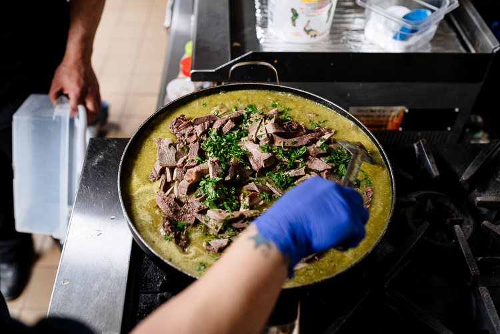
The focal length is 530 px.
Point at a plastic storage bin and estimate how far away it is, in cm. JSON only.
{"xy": [47, 163], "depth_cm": 111.9}
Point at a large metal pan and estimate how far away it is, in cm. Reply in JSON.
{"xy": [238, 87], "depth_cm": 95.5}
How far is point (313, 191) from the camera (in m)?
0.677
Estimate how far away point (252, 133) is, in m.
0.896
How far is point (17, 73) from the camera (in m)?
1.181
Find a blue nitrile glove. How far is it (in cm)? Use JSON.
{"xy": [314, 219], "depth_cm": 66.2}
